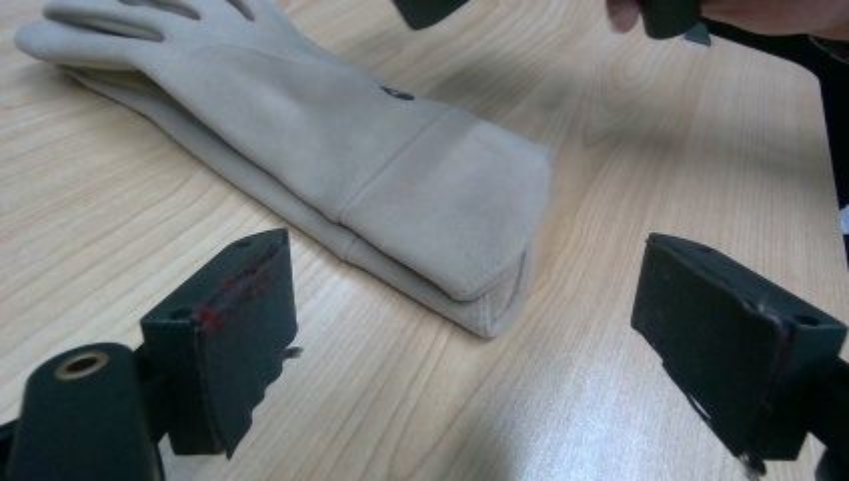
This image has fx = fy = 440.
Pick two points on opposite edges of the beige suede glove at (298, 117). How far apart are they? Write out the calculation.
Real size ≈ 6.4 cm
Endpoints: (255, 195), (332, 59)
Size in the image = √((332 − 255)² + (195 − 59)²) = 156 px
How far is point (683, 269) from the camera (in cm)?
8.3
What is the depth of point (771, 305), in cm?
6.7
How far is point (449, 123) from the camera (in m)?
0.170
